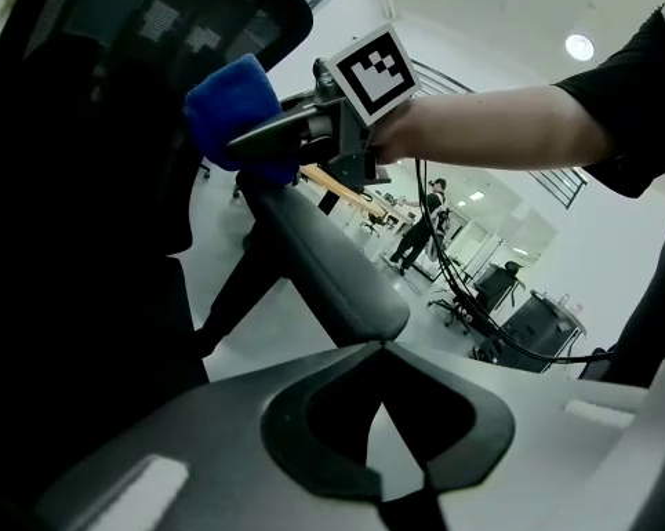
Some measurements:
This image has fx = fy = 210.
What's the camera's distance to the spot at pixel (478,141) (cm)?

15.2

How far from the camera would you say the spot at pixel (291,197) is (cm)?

22.7

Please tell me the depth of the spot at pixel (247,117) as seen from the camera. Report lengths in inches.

6.6

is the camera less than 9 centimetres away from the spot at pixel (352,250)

no

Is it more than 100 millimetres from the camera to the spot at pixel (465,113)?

yes

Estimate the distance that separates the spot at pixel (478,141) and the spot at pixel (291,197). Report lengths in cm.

20.7

